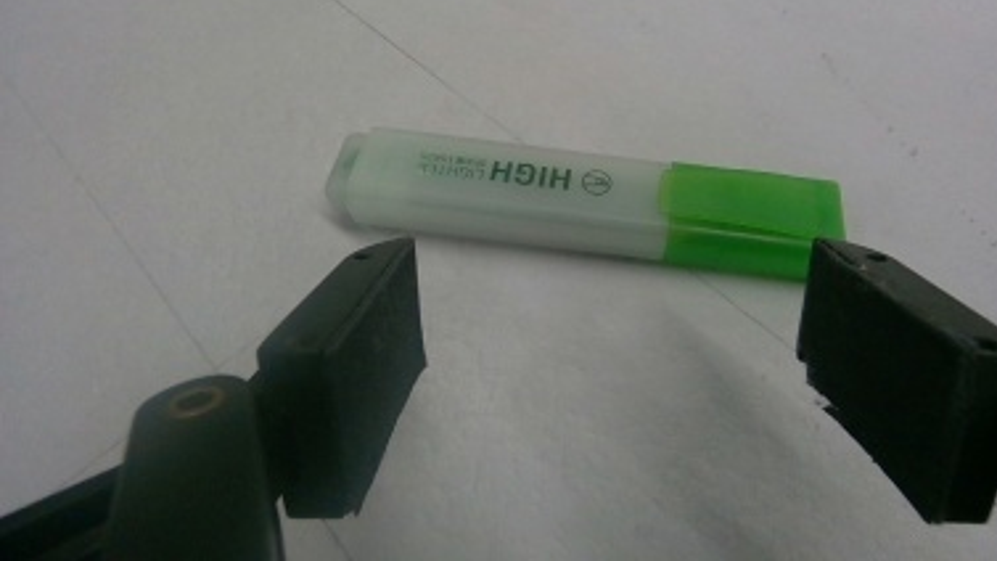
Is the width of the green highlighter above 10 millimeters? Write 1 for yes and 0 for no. 1
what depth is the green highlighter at It's roughly 132 millimeters from the lens.
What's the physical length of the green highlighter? 121 millimeters, roughly.
